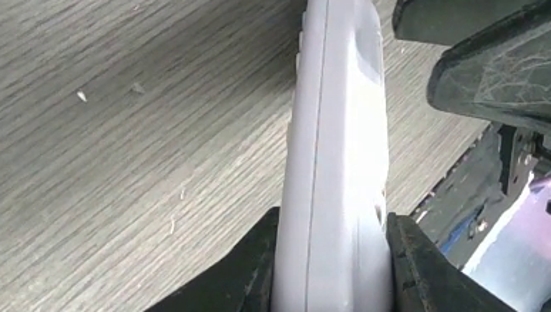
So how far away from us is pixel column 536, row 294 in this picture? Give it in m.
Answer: 0.678
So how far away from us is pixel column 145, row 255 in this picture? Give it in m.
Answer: 0.190
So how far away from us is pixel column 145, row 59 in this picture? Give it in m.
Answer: 0.161
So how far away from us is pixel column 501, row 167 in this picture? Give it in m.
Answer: 0.402
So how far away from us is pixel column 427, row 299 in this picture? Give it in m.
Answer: 0.085
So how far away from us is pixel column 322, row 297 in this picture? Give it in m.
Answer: 0.098
